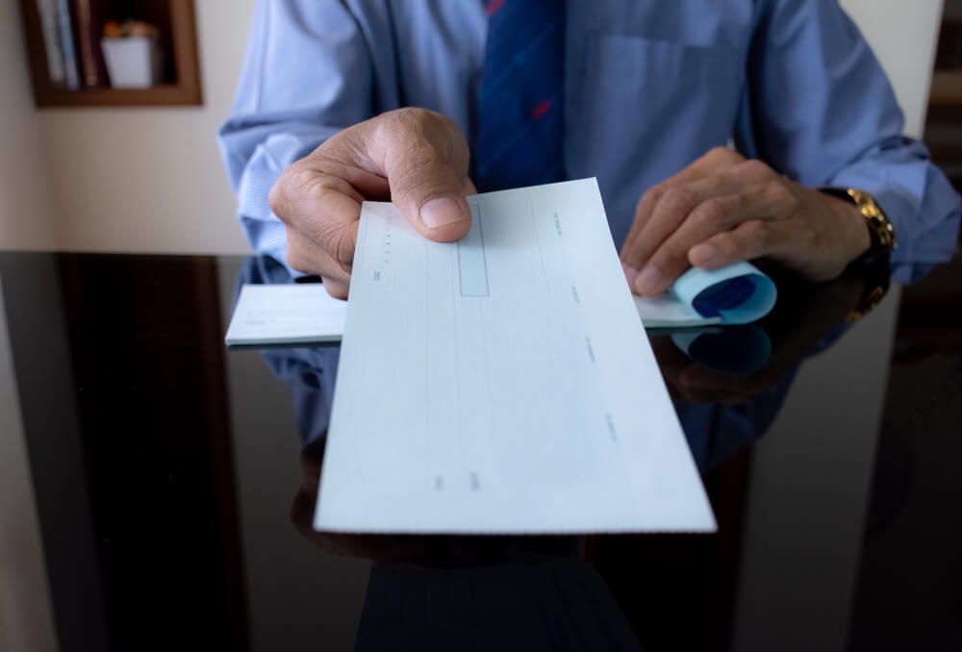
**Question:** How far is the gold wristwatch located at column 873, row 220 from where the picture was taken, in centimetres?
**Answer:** 62.8 centimetres.

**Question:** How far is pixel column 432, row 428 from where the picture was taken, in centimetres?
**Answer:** 34.0 centimetres.

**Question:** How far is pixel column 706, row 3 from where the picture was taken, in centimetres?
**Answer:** 74.9 centimetres.

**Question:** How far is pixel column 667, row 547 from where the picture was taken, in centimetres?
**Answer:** 34.3 centimetres.

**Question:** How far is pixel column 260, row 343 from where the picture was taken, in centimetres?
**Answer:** 47.0 centimetres.

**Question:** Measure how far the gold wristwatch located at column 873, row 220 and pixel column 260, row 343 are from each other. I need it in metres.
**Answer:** 0.413 metres.

